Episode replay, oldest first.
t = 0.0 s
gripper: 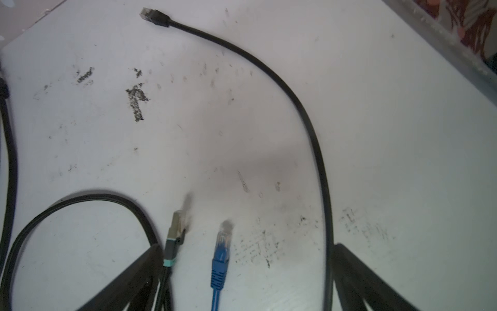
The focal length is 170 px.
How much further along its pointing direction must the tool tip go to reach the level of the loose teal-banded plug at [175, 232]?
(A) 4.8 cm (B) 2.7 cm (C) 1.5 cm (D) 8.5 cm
A

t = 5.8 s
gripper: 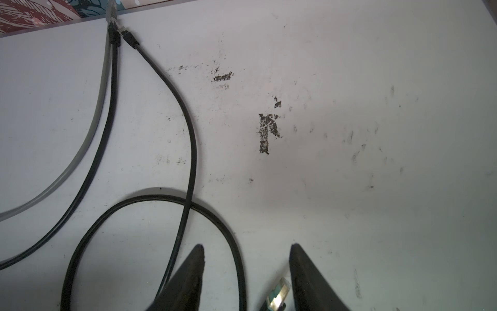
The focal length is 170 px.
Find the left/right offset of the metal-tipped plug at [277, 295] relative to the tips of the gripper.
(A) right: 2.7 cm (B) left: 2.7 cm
A

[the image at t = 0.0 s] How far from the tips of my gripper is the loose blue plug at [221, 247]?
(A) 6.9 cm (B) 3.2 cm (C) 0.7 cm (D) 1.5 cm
A

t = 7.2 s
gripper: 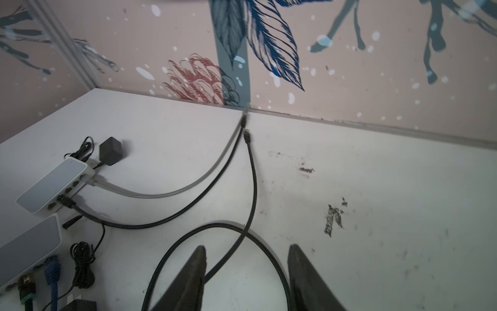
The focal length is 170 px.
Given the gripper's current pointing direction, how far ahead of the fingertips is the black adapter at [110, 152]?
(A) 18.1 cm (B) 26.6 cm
B

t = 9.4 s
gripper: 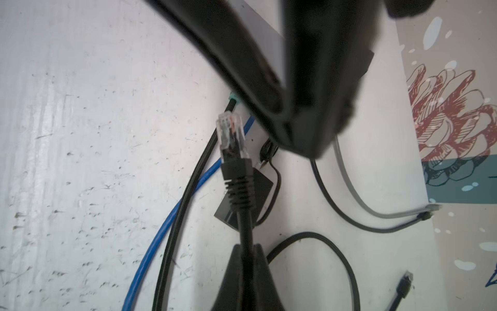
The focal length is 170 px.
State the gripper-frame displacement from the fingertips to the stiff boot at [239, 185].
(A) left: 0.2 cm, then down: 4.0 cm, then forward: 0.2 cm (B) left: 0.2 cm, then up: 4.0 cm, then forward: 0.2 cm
B

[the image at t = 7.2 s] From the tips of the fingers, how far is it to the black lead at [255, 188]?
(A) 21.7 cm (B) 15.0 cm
A

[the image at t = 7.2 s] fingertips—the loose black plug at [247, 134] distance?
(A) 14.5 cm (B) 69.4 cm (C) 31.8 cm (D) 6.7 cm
C

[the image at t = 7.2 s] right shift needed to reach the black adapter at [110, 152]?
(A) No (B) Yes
A

